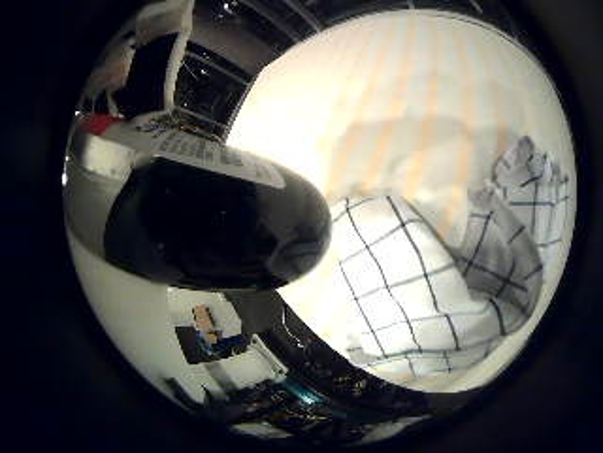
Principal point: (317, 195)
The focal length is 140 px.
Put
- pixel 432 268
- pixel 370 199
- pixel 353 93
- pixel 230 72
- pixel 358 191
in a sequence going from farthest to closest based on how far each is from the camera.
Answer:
pixel 230 72 → pixel 353 93 → pixel 358 191 → pixel 370 199 → pixel 432 268

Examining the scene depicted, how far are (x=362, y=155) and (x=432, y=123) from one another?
13.5 centimetres

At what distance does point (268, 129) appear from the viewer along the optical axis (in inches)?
19.79

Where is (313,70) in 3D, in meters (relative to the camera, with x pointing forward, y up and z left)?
(0.436, 0.424, 0.034)

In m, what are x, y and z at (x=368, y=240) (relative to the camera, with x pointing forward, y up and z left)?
(0.168, -0.070, -0.058)

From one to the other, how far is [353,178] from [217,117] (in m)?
3.447

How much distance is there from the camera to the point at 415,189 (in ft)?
0.607

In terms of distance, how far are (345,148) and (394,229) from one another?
0.599 ft

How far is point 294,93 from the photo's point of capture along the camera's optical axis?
458mm

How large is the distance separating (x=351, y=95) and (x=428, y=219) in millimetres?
305

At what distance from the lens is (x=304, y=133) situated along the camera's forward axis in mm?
365

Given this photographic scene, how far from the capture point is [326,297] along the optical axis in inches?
8.75

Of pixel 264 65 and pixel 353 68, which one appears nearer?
pixel 353 68

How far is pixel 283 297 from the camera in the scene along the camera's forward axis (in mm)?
278

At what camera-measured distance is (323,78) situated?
0.386m

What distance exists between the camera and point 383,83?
256 millimetres

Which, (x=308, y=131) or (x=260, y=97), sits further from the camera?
(x=260, y=97)

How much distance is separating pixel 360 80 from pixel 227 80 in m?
3.221

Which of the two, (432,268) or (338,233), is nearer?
(432,268)

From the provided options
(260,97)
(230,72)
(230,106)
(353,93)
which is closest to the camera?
(353,93)

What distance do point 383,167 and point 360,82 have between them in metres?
0.235

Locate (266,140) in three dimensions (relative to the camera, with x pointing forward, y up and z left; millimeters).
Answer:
(487, 164, 206)

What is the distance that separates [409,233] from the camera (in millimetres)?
130
